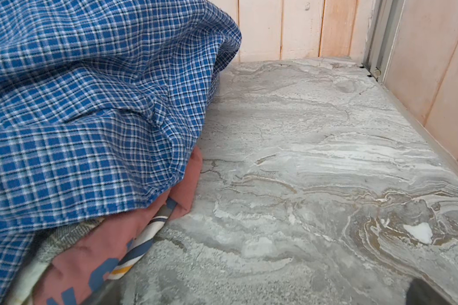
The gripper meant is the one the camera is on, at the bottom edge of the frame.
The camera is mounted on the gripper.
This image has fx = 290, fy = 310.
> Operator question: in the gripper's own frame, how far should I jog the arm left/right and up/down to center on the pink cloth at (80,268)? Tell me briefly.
The gripper should go 10.3 cm left and 5.5 cm down.
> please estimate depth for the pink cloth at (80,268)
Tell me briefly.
It's 16.8 cm away.
